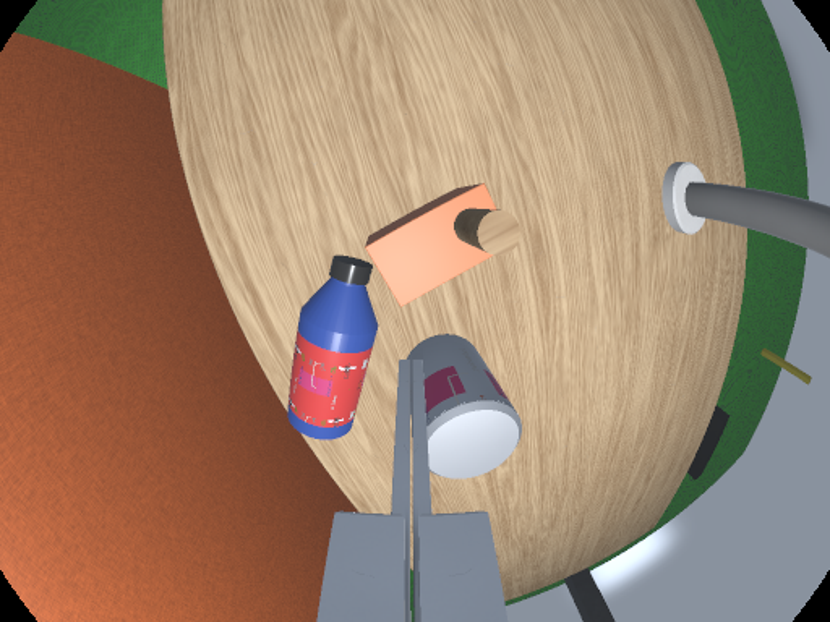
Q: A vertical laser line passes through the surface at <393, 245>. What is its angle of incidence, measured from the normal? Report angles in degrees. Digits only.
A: 1
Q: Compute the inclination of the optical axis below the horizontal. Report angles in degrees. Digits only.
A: 69
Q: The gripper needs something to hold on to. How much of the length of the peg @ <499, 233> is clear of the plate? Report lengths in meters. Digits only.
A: 0.05
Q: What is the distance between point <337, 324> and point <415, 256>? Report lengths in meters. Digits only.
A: 0.07
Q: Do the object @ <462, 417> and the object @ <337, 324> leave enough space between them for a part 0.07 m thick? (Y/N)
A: N
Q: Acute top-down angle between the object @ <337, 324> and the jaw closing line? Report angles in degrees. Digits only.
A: 73
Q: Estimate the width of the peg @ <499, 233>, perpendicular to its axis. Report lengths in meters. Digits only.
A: 0.02
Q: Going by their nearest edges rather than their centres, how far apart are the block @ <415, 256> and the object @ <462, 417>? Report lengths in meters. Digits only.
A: 0.06
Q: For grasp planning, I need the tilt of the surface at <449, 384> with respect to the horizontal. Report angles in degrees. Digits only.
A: 90
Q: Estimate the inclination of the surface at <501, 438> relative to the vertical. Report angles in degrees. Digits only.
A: 90
